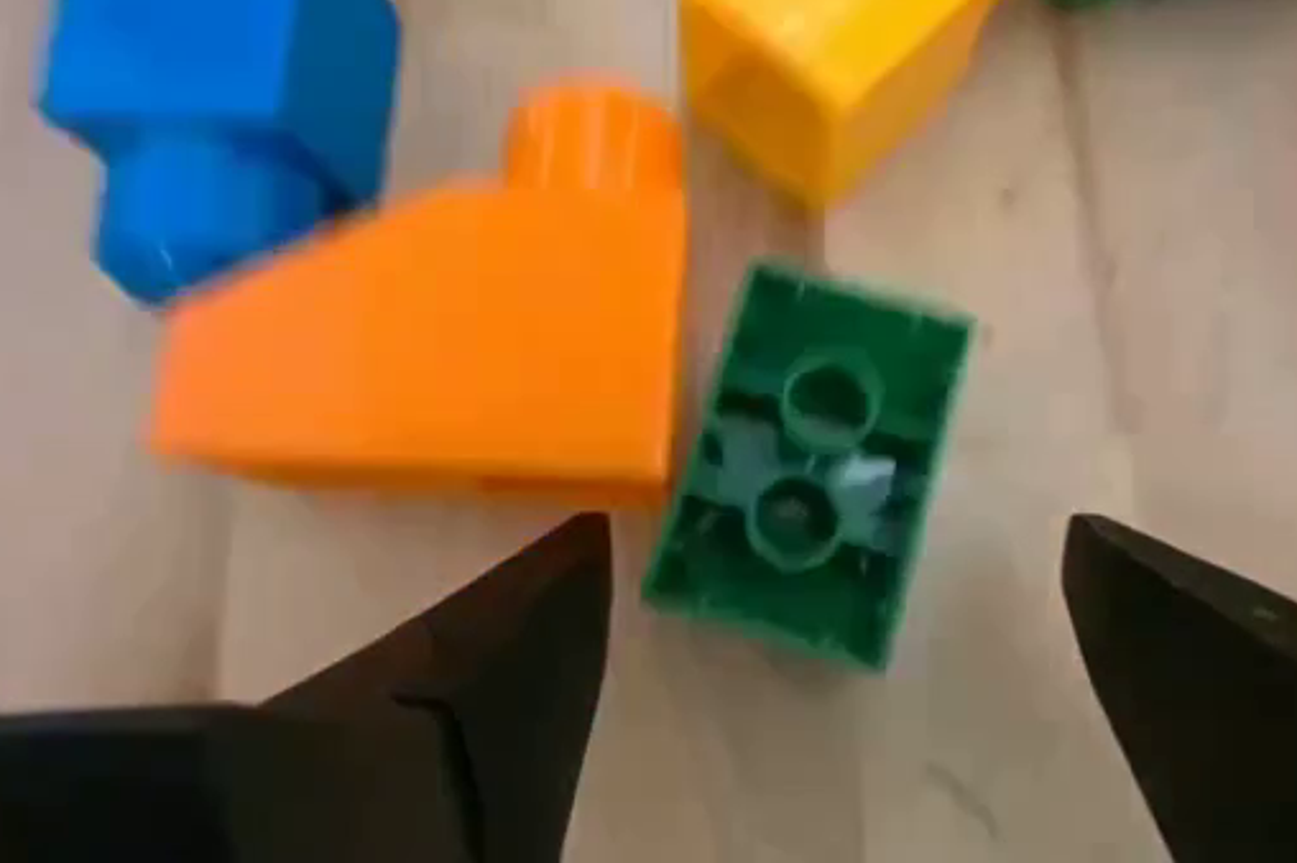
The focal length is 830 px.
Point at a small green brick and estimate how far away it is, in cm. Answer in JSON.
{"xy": [813, 463], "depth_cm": 10.5}
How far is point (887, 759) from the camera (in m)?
0.116
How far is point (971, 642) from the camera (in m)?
0.120
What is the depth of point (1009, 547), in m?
0.123
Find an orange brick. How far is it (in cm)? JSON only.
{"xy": [445, 338], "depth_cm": 9.4}
